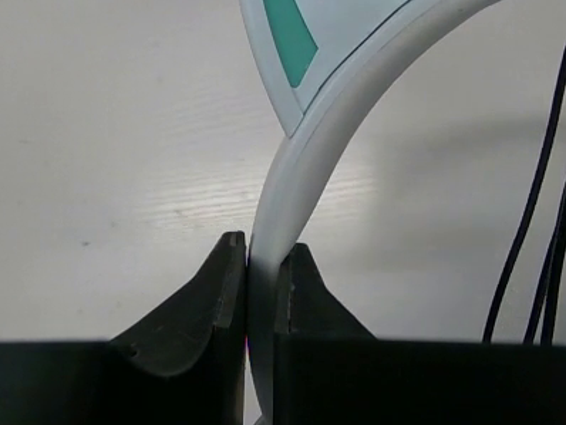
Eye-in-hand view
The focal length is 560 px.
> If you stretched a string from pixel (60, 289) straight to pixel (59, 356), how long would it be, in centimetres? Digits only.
41.3
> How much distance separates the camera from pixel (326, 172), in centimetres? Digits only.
12.5
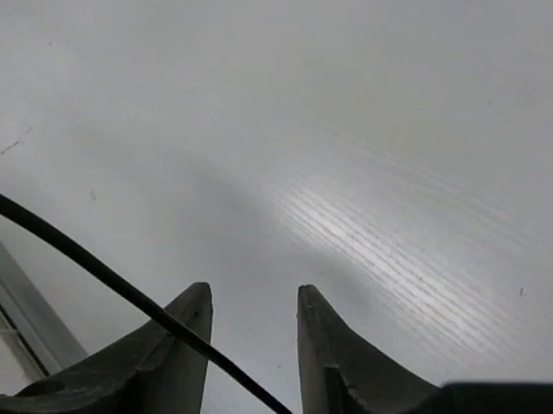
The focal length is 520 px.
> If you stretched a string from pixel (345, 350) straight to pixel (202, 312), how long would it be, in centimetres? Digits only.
4.5
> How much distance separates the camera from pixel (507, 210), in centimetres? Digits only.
26.6
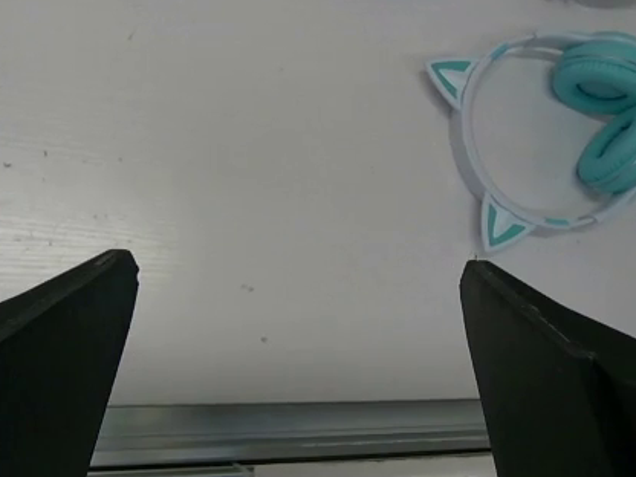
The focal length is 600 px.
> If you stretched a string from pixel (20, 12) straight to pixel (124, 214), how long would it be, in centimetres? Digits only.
16.6
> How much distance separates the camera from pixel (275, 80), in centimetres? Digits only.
48.0
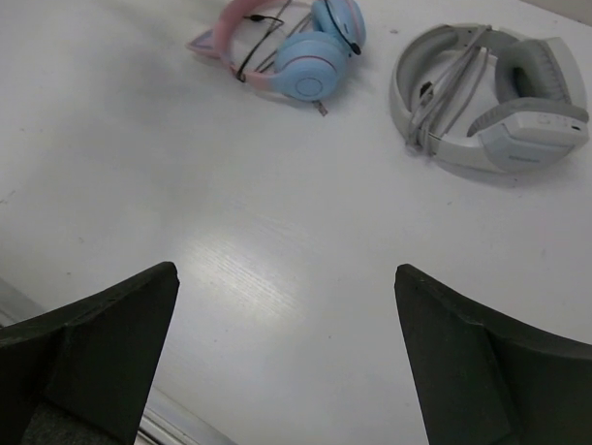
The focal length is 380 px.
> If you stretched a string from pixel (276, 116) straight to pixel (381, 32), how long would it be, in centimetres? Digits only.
20.3
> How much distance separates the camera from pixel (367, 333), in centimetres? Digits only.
40.1
